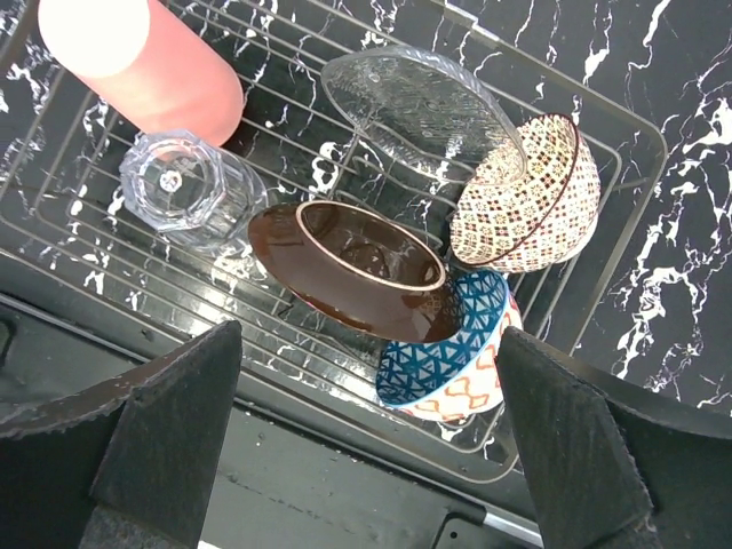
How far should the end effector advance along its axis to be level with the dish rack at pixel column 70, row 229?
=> 20.7 centimeters
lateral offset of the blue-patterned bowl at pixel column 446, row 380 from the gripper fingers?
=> 4.6 centimeters to the right
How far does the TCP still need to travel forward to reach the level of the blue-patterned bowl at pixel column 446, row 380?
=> 4.1 centimeters
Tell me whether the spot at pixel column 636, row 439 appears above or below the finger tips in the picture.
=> below
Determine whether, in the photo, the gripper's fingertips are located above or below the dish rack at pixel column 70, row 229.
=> below
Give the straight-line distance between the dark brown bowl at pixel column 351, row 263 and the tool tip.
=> 11.7 centimeters
